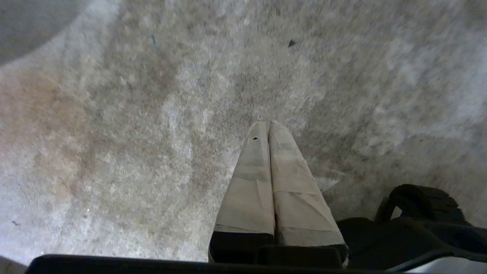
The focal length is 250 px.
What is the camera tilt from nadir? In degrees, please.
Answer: Approximately 13°.
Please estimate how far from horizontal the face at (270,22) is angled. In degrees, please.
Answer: Approximately 0°.
